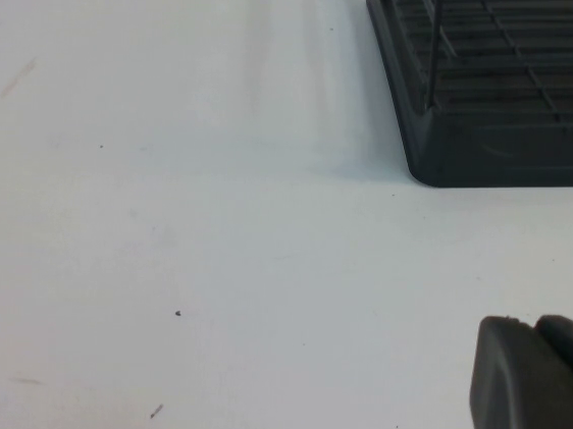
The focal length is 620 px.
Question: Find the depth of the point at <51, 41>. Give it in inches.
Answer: 20.3 inches

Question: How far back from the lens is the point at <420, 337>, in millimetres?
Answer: 284 millimetres

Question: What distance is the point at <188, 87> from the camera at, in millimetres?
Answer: 460 millimetres

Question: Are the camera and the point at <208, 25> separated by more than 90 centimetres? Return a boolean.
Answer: False

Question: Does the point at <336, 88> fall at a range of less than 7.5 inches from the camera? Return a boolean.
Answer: False

